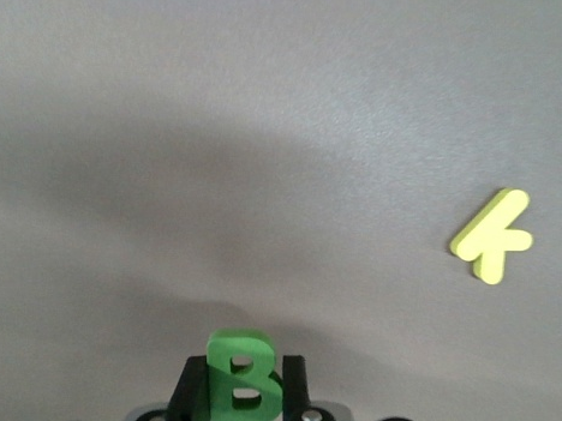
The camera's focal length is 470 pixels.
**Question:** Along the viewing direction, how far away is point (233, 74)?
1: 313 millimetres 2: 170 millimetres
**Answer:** 2: 170 millimetres

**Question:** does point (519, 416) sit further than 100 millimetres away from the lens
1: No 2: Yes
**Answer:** 2: Yes

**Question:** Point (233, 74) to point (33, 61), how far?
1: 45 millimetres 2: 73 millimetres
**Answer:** 2: 73 millimetres

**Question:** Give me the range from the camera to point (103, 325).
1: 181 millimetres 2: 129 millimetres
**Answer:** 1: 181 millimetres

